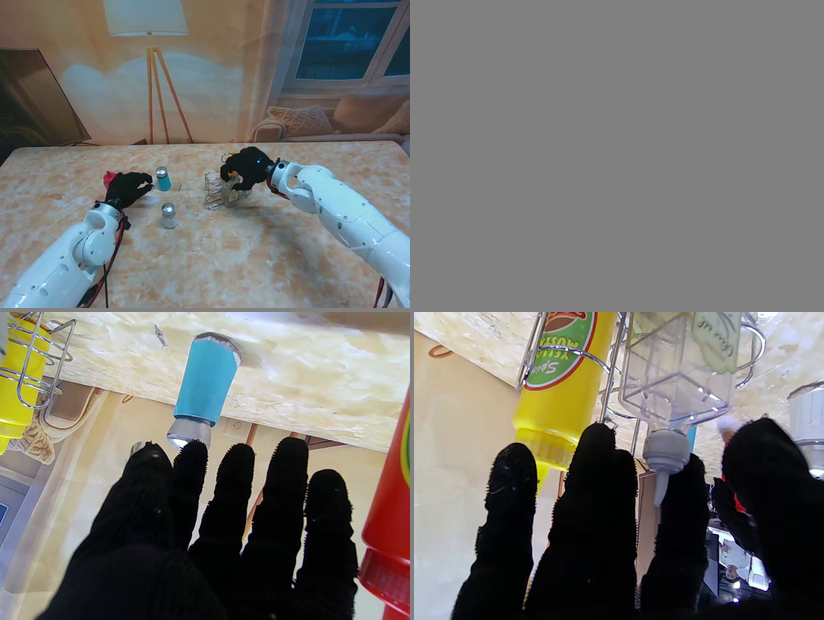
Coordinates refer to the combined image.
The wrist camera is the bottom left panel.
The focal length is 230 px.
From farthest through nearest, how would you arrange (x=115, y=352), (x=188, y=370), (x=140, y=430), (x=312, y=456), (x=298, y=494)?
(x=140, y=430) > (x=312, y=456) > (x=115, y=352) > (x=188, y=370) > (x=298, y=494)

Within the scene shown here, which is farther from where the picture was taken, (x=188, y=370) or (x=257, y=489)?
(x=257, y=489)

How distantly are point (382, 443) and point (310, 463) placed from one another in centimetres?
10.0

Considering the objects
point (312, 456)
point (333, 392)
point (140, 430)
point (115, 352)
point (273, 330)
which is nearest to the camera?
point (273, 330)

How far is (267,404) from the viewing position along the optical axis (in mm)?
303

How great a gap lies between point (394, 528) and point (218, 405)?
13.5 centimetres

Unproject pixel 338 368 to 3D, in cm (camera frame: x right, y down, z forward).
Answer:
(10.0, -7.3, 18.1)

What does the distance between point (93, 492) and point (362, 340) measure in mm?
479

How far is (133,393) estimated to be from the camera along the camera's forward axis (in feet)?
1.54

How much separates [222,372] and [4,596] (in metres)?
0.62

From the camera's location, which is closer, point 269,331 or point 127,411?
point 269,331

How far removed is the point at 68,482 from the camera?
48.5 centimetres

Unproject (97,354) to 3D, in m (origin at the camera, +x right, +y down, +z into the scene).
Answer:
(-0.141, -0.146, 0.299)

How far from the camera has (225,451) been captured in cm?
44.0

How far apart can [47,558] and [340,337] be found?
1.900 ft

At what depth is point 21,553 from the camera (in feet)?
1.54

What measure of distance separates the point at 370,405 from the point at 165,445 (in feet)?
1.09

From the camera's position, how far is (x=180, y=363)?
253mm

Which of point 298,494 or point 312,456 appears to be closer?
point 298,494

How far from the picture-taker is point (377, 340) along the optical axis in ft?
0.47

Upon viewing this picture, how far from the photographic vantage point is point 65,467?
0.49 m

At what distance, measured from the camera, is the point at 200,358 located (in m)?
0.18

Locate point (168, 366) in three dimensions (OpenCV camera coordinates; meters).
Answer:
(-0.044, -0.117, 0.275)
